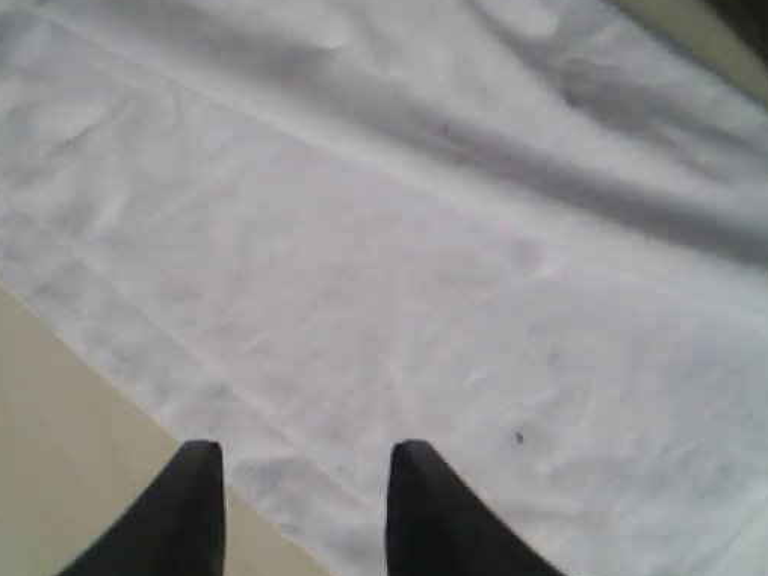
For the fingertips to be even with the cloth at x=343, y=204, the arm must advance 0.149m.
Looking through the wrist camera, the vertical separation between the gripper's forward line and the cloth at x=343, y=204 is 0.010m up.
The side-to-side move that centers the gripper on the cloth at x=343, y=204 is 0.016m right.
